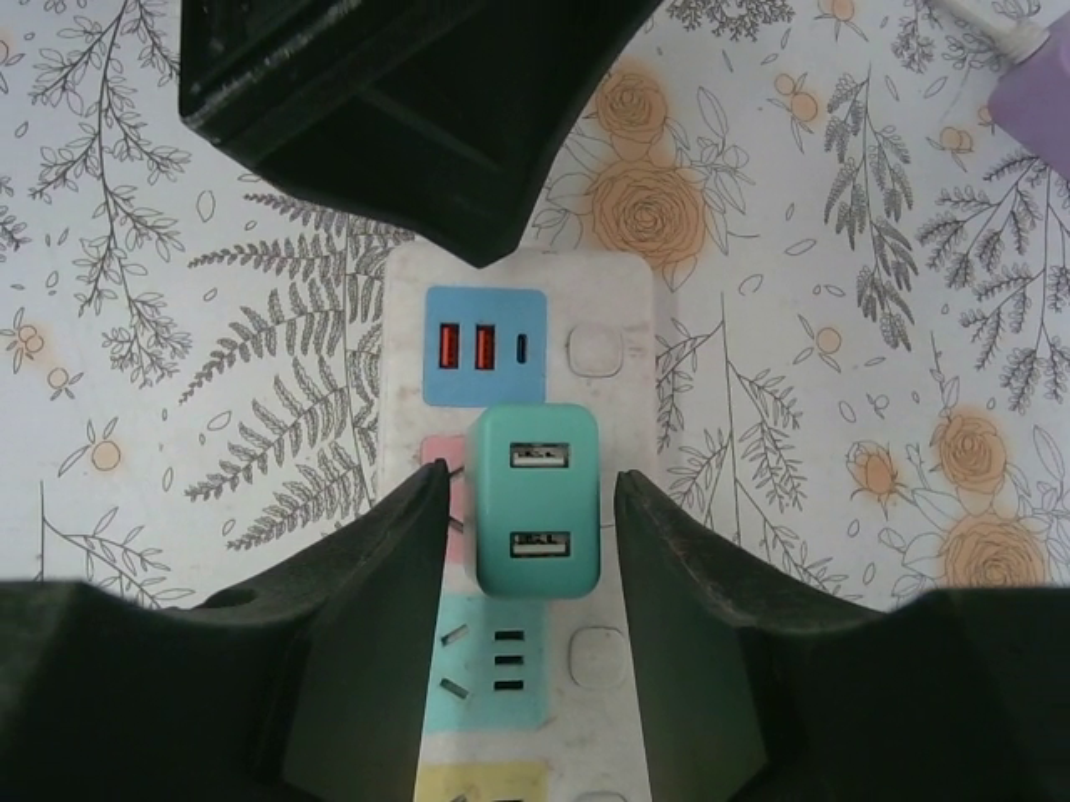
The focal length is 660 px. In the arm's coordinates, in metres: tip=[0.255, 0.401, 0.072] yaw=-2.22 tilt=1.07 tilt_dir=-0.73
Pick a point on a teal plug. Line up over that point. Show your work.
Teal plug: at (532, 535)
Going straight down, the gripper lands at: (530, 482)
Error right in the image ≈ -0.002 m
Error up in the image ≈ -0.011 m
Image right, in the arm's axes = (cos(yaw), sin(yaw)) = (cos(-2.22), sin(-2.22)) = (-0.605, -0.797)
Image up, in the arm's axes = (-sin(yaw), cos(yaw)) = (0.797, -0.605)
Move = error right × image right + error up × image up = -0.002 × (-0.605, -0.797) + (-0.011) × (0.797, -0.605) = (-0.008, 0.008) m
Target = tip + move = (0.255, 0.401) + (-0.008, 0.008) = (0.247, 0.409) m
Length of the move = √((-0.008)² + 0.008²) = 0.011 m
Lined up before moving (within 0.02 m)? 0.011 < 0.02, so yes
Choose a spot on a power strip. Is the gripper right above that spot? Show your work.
Power strip: at (585, 742)
Going straight down, the gripper lands at: (530, 482)
Error right in the image ≈ 0.019 m
Error up in the image ≈ -0.065 m
Image right, in the arm's axes = (cos(yaw), sin(yaw)) = (cos(-2.22), sin(-2.22)) = (-0.605, -0.797)
Image up, in the arm's axes = (-sin(yaw), cos(yaw)) = (0.797, -0.605)
Move = error right × image right + error up × image up = 0.019 × (-0.605, -0.797) + (-0.065) × (0.797, -0.605) = (-0.063, 0.024) m
Target = tip + move = (0.255, 0.401) + (-0.063, 0.024) = (0.192, 0.425) m
Length of the move = √((-0.063)² + 0.024²) = 0.067 m
Lined up (within 0.02 m)? 0.067 ≥ 0.02, so no
